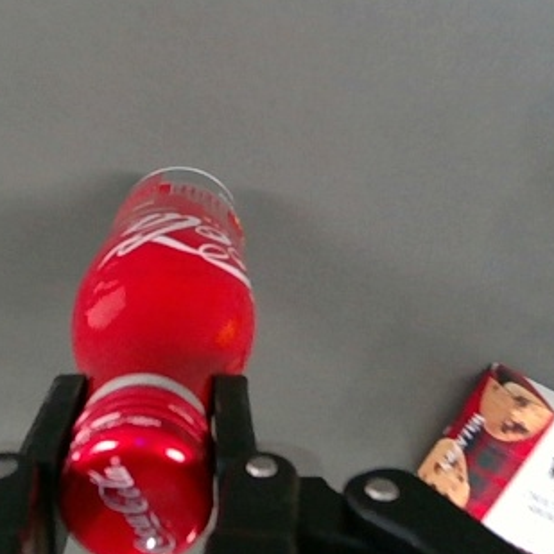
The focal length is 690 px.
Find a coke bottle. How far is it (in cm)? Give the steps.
Location: (165, 311)
Endpoints: (77, 362), (238, 372)
Size in pixels = sqrt((238 - 77)**2 + (372 - 362)**2) = 161 px
Physical size ~ 4.1 cm
Depth = focal length * physical size / size in pixels = 690 * 4.1 / 161 = 17.6 cm
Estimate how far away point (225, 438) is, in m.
0.120
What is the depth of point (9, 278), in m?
0.367
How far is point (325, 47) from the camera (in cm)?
34.0
